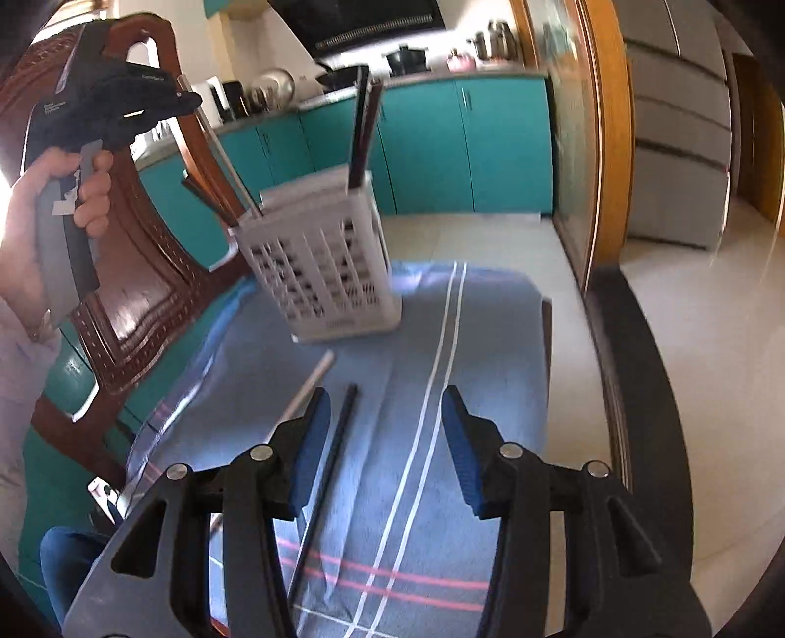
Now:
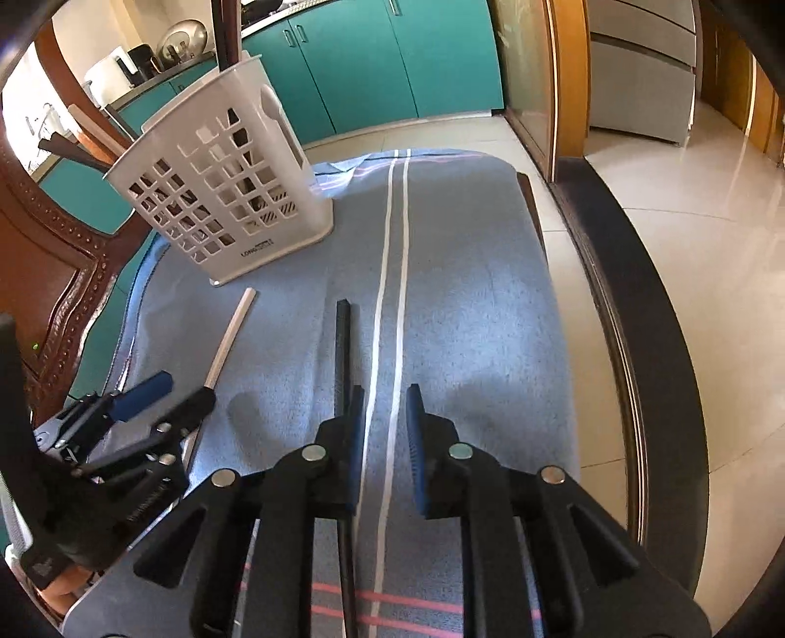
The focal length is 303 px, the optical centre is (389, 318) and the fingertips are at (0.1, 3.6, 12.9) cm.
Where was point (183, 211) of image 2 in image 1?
[291, 281]
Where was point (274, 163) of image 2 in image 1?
[371, 266]
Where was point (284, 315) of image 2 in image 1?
[354, 383]
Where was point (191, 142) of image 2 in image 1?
[314, 234]
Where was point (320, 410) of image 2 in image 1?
[376, 454]
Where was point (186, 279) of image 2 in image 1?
[268, 327]
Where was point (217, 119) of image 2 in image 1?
[338, 223]
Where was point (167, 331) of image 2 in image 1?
[244, 364]
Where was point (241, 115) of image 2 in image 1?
[355, 226]
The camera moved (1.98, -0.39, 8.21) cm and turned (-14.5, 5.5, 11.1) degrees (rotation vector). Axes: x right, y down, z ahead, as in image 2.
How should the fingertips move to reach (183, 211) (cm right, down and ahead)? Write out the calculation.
In image 1: (291, 281)
Lens distortion: too large to triangulate
Depth by eye ≈ 18.1 cm
Right of the camera ≈ -15.7 cm
Down from the camera ≈ -8.2 cm
Offset = (right, down, depth) − fingertips = (-15.7, -8.2, 18.1) − (0.1, 3.6, 12.9) = (-15.8, -11.8, 5.2) cm
Would the fingertips close on that exact spot? no
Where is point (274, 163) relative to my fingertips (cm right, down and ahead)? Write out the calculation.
In image 1: (371, 266)
Lens distortion: too large to triangulate
Depth by eye ≈ 17.3 cm
Right of the camera ≈ -7.7 cm
Down from the camera ≈ -10.4 cm
Offset = (right, down, depth) − fingertips = (-7.7, -10.4, 17.3) − (0.1, 3.6, 12.9) = (-7.8, -14.0, 4.4) cm
Would the fingertips close on that exact spot? no
